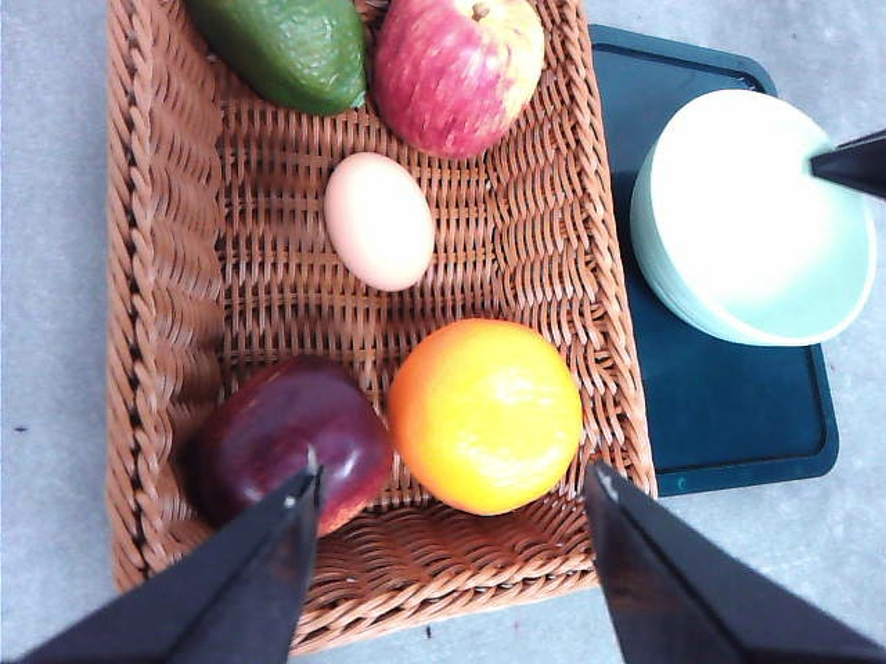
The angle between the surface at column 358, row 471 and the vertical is 62°.
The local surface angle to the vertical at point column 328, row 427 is 84°.
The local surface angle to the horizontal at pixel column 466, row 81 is 52°.
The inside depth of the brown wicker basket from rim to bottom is 2.2 inches.
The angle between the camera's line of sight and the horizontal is 66°.
